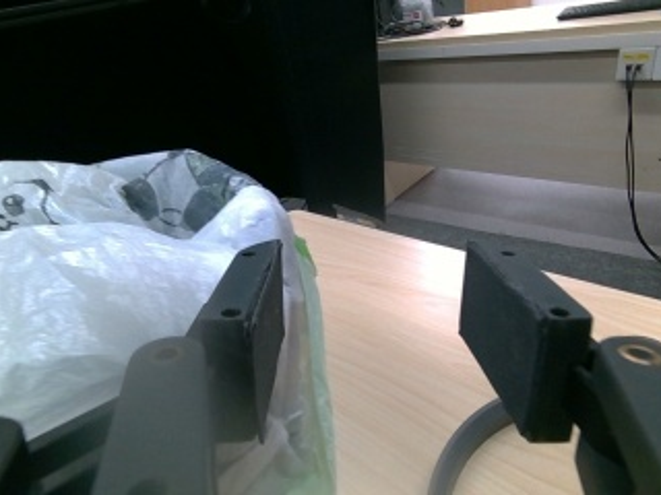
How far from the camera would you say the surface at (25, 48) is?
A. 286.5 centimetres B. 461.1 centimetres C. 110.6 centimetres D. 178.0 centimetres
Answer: C.
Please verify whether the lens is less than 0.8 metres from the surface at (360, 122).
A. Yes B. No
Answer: B.
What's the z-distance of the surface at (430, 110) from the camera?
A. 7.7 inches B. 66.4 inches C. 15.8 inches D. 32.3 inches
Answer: B.
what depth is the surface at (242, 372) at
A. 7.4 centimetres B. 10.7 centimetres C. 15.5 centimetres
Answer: A.
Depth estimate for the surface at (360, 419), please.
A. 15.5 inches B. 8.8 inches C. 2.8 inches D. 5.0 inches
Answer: A.
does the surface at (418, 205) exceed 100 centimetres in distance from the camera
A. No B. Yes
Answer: B.
